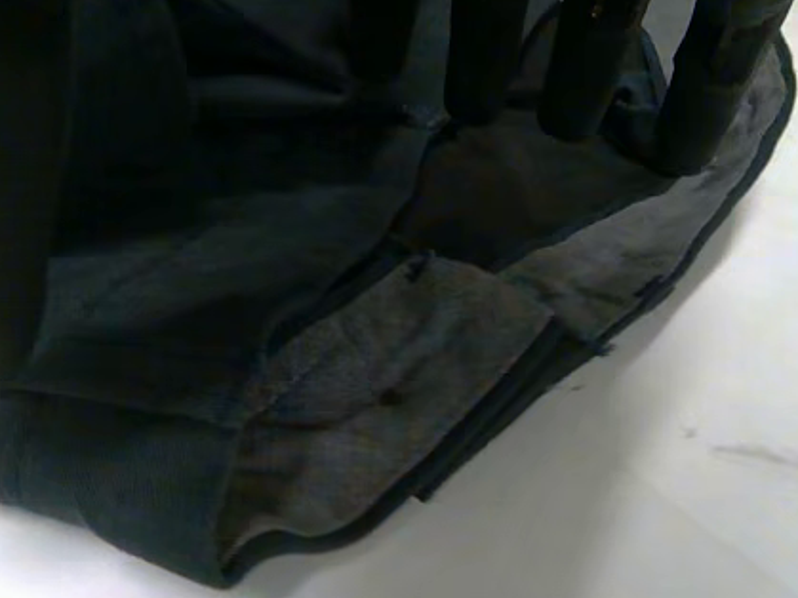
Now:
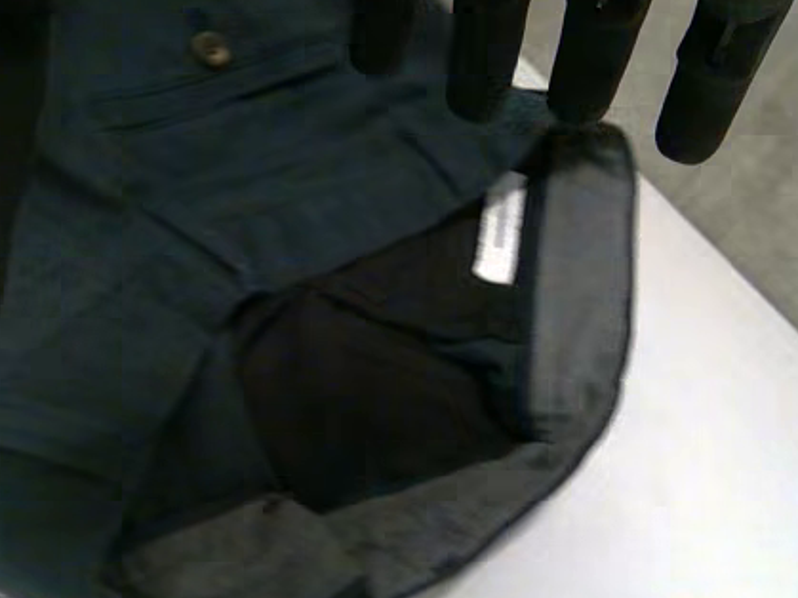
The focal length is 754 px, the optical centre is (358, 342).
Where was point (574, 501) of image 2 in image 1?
[760, 223]
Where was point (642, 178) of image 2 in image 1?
out of view
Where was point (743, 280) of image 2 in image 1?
out of view
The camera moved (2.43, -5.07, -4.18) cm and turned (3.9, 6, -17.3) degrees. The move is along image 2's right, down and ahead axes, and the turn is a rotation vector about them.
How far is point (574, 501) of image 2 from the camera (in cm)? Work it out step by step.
In image 1: (760, 223)
Lens distortion: small
Without the rotation = (760, 223) rotated by (-3.9, -6, 17.3) degrees = (672, 386)
Disparity in y = 386 - 501 = -115 px
Pixels from centre = 386 - 342 = 44 px
Depth = (focal length * move down - pixels from centre * move ahead) / disparity = (754 * (-5.07) - 44 * (-4.18)) / (-115) = (-3822.78 - (-183.92)) / (-115) = -3638.86 / (-115) = 31.6 cm
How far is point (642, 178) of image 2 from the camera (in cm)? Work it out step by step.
In image 1: out of view, so can't triangulate
Depth by eye: about 68.5 cm
